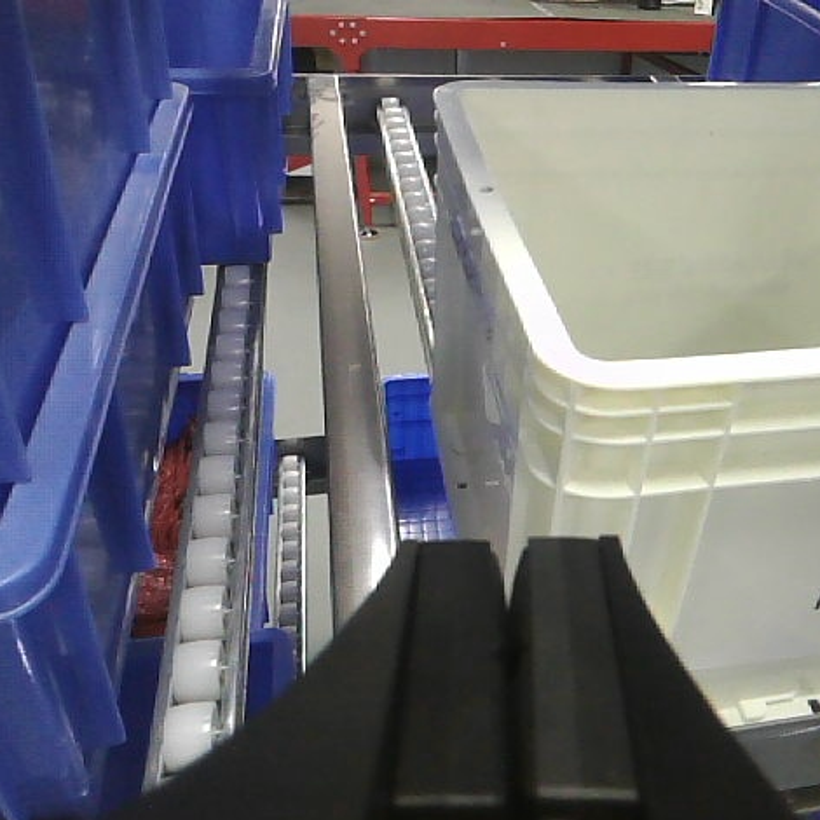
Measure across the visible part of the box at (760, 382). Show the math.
Real size: about 34.3 cm
Opposite edges: (760, 88), (760, 698)
Size in pixels = 698 - 88 = 610 px
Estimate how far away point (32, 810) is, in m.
0.34
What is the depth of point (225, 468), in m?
0.55
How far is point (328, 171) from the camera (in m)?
0.89
